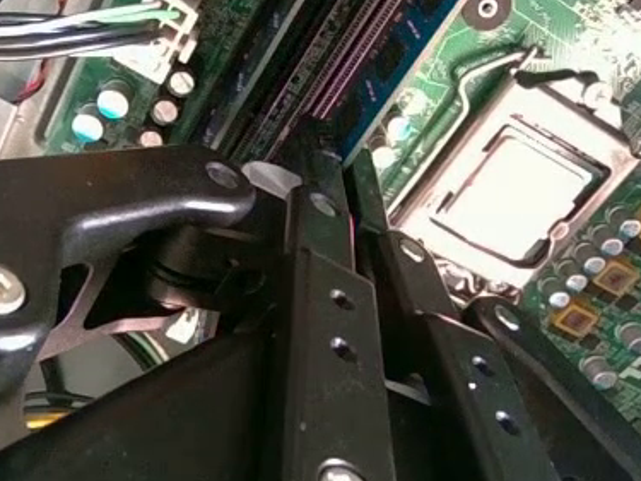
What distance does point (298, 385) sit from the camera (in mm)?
78

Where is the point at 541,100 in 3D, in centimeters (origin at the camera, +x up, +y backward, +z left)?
(3.6, -17.6, -5.6)

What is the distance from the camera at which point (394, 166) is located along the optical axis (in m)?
0.187

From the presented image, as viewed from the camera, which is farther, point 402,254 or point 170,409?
point 402,254

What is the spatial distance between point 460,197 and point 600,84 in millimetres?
45

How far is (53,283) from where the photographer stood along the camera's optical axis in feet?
0.252

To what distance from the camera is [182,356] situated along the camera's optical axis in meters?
0.084

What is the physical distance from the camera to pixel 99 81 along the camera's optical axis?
0.547ft

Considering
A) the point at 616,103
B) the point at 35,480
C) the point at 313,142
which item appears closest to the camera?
the point at 35,480

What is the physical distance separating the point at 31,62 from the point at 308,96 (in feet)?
0.250

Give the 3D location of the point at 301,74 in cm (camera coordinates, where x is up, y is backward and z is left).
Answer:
(4.1, -16.5, 0.5)

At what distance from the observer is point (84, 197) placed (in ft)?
0.303

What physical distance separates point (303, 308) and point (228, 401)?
1.7 centimetres

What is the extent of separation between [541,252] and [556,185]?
2.2 centimetres

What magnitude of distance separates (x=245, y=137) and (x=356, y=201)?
45 millimetres

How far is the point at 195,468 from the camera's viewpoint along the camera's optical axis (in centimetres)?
7.0

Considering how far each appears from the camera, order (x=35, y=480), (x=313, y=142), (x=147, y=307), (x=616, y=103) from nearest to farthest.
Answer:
(x=35, y=480), (x=147, y=307), (x=313, y=142), (x=616, y=103)

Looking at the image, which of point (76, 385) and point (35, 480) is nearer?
point (35, 480)

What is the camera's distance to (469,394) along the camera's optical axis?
0.295 feet

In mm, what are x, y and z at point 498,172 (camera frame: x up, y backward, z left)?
(19, -185, -47)

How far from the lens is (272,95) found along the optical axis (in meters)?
0.167

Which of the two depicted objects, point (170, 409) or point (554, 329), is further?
point (554, 329)
